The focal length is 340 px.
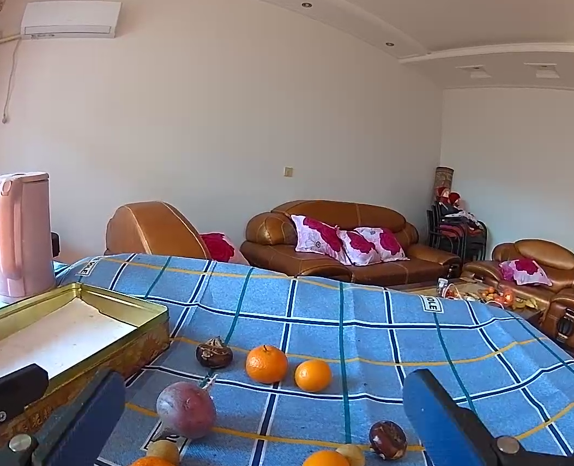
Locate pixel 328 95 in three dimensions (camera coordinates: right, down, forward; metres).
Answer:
(0.440, -1.429, 3.255)

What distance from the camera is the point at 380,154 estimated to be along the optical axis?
146.63 inches

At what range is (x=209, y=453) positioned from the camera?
223mm

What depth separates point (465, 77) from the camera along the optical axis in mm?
3619

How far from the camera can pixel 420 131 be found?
13.361 ft

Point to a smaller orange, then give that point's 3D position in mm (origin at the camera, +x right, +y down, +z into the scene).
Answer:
(313, 375), at (30, 149, 330)

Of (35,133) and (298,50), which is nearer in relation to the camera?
(35,133)

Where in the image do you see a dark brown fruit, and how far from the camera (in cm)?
[213, 352], 35.8 cm

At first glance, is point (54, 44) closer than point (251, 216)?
Yes

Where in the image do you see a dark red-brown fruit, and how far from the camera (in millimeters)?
(387, 440), 228 millimeters

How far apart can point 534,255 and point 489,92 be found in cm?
227.5

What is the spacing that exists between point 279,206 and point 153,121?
1372mm

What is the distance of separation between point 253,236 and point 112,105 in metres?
1.61

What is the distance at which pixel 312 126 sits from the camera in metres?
3.21

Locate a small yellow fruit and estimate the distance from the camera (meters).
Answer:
(351, 458), 0.211 meters

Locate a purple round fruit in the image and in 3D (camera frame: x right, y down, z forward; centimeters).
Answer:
(186,409), at (-7.8, 13.6, 22.7)

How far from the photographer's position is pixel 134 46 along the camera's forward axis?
2.20 m

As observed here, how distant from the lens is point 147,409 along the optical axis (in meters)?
0.27

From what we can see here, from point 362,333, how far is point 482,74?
4.37 metres

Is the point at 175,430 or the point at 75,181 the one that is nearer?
the point at 175,430

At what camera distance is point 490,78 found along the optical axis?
3393mm

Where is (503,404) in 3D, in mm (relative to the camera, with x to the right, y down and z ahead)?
(255, 185, 289)
